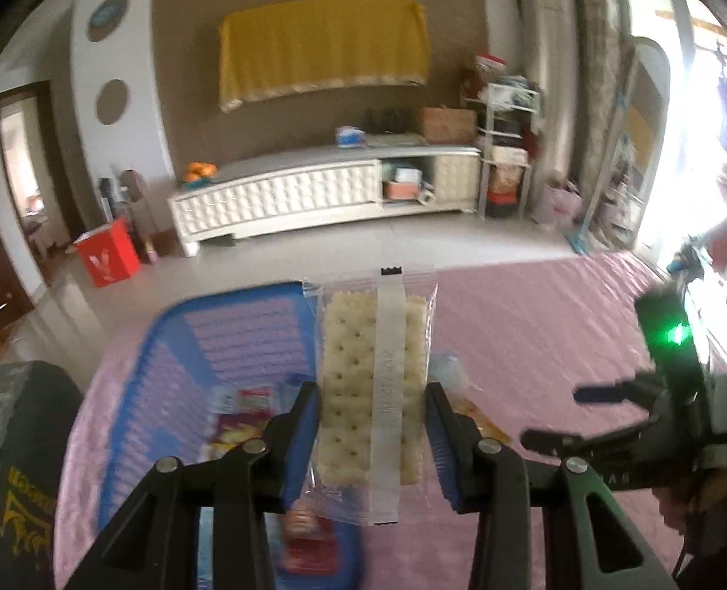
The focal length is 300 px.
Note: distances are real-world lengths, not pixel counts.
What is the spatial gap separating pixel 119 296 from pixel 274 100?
1.468 meters

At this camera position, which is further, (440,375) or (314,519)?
(440,375)

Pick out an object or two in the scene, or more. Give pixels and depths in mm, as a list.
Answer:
- blue basket (178, 354): 246 mm
- cracker pack (370, 383): 112 mm

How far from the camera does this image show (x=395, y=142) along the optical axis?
145.9 cm

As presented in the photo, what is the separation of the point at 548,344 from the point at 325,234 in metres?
1.409

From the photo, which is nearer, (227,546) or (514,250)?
(227,546)

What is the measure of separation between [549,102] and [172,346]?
81.54 inches

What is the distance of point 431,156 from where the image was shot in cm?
151.9

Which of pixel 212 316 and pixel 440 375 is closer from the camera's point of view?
pixel 212 316

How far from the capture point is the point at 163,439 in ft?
0.606

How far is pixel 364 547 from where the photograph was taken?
0.617 ft

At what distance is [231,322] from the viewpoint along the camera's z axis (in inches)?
11.43

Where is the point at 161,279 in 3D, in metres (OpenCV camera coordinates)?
(-1.143, -0.100, 1.425)

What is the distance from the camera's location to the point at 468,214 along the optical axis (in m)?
1.743

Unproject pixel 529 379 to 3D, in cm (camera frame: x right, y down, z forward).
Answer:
(20.2, 10.1, 31.5)

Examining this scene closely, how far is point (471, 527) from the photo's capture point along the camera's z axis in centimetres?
19.2

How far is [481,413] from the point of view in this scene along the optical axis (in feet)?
0.942

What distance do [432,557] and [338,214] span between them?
1.595 m
